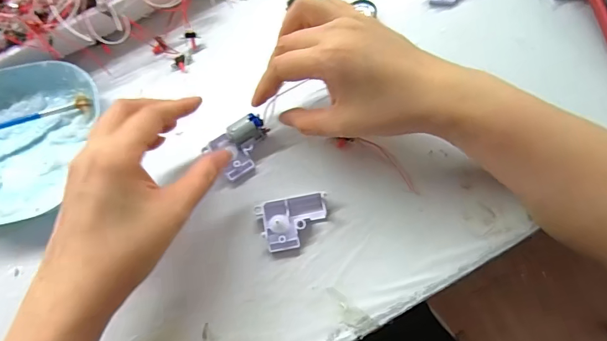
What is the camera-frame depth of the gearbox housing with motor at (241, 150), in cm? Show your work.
Edge pixels: (203, 152), (251, 113)
Physical size across the view ≈ 4.8 cm
Size in pixels = √((251 − 203)² + (152 − 113)²) = 62 px
Focal length ≈ 410 px
Distance = focal length × physical size / size in pixels = 410 × 4.8 / 62 = 31.7 cm
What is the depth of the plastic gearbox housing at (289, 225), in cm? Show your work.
Edge pixels: (254, 213), (324, 200)
Physical size across the view ≈ 5.1 cm
Size in pixels = √((324 − 254)² + (213 − 200)²) = 71 px
Distance = focal length × physical size / size in pixels = 410 × 5.1 / 71 = 29.5 cm
